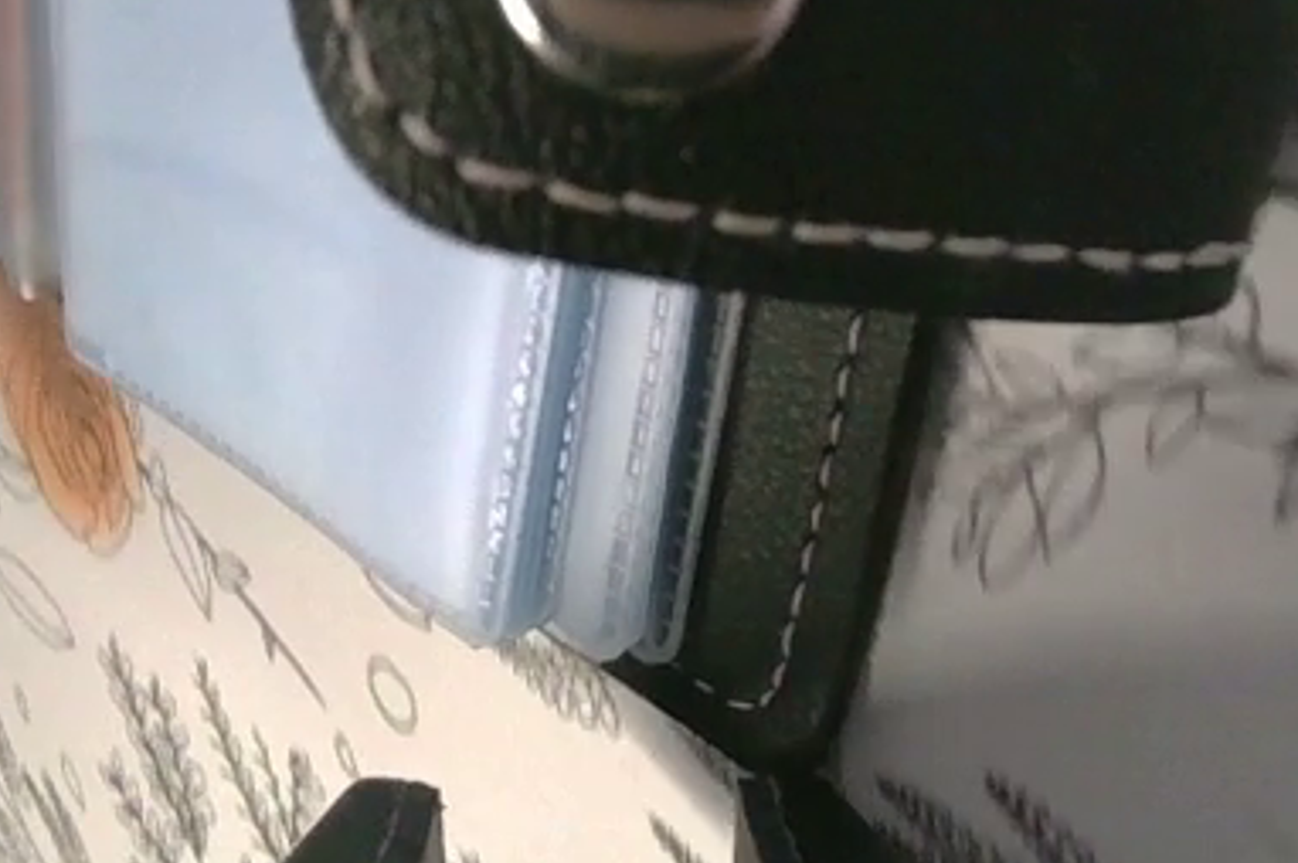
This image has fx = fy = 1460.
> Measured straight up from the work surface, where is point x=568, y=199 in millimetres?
33 mm
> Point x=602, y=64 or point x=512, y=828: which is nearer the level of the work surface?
Point x=512, y=828
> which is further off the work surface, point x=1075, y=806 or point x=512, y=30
Point x=512, y=30
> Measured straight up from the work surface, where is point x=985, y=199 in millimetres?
21 mm
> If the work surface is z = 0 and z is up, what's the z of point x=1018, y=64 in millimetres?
21 mm
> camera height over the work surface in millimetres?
69 mm
